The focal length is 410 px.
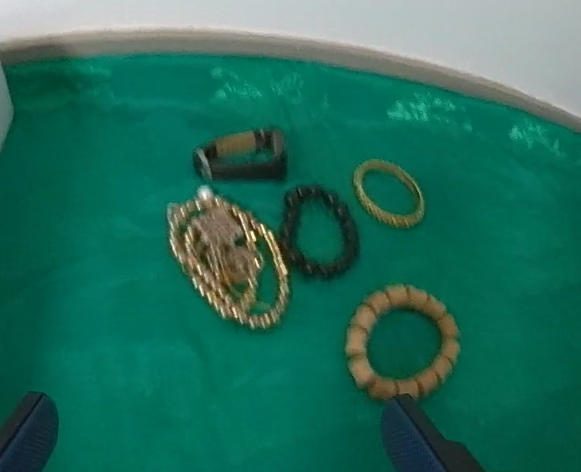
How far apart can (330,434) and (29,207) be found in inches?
10.20

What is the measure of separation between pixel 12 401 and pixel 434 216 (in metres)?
0.353

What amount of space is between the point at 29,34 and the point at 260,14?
21.8 centimetres

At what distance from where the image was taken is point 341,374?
252 millimetres

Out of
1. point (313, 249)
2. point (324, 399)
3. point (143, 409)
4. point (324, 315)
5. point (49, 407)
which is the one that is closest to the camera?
point (49, 407)

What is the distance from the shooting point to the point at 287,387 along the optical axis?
0.779 ft

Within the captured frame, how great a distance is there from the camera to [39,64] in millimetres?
310

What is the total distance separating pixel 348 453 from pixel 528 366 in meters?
0.186

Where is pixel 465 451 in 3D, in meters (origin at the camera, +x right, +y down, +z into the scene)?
(0.042, 0.046, 0.079)

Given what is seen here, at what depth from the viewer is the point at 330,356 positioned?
257 millimetres

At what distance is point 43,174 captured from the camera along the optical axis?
275 millimetres

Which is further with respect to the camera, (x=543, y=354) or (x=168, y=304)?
(x=543, y=354)

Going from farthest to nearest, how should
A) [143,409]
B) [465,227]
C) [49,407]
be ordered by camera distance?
1. [465,227]
2. [143,409]
3. [49,407]

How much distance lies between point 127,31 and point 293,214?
23.0 centimetres

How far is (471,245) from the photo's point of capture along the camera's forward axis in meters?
0.350

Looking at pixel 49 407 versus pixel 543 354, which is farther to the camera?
pixel 543 354

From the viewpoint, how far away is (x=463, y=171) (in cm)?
40.6

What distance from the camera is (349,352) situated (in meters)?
0.256

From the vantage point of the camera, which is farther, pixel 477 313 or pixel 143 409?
pixel 477 313

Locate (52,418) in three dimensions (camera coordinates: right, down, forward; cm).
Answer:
(-6.1, 4.7, 8.7)

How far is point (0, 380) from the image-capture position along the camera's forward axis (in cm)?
18.7

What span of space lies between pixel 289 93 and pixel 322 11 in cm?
9.3

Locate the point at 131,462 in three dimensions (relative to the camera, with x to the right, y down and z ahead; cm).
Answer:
(-8.3, 12.2, 18.8)
